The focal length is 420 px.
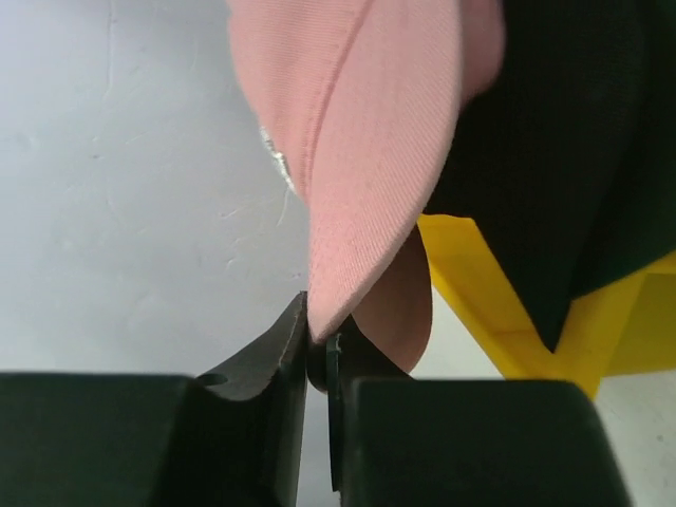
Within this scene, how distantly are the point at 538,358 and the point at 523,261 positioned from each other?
0.05 m

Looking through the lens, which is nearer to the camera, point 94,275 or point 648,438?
point 648,438

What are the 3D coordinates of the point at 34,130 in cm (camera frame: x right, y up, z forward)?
(-31.8, 13.5, 42.8)

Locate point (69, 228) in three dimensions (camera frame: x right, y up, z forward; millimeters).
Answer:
(-306, 35, 466)

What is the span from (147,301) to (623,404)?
0.49 meters

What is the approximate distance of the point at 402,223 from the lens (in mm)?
91

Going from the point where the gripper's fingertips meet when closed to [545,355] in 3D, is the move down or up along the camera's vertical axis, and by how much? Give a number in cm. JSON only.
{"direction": "down", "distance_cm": 1.9}

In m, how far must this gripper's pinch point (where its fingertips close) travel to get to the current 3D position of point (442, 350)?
0.26

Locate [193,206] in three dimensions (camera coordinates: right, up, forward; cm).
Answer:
(-16.7, 6.2, 47.8)

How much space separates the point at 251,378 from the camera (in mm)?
77

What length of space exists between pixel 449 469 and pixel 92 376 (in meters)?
0.03

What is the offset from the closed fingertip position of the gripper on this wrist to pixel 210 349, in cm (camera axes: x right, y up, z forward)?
(-16.1, -10.1, 39.2)

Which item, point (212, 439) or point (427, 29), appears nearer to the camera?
point (212, 439)

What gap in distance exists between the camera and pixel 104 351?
520 mm

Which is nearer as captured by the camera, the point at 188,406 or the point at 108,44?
the point at 188,406

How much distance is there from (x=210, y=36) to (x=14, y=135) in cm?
23.1

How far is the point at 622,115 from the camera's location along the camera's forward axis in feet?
0.30

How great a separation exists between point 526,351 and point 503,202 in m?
0.07

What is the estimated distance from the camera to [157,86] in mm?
430

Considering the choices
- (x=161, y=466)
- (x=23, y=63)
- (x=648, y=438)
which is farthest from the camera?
(x=23, y=63)

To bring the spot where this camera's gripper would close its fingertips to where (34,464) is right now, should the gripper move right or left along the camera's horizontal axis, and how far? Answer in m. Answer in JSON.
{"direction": "left", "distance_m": 0.016}

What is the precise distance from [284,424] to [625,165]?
98 mm

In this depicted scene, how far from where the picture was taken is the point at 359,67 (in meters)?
0.11

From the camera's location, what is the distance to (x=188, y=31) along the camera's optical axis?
41.6cm

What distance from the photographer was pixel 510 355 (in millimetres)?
168

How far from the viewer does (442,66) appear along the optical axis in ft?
0.30

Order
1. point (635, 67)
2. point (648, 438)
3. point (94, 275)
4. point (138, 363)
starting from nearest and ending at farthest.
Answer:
point (635, 67) → point (648, 438) → point (94, 275) → point (138, 363)
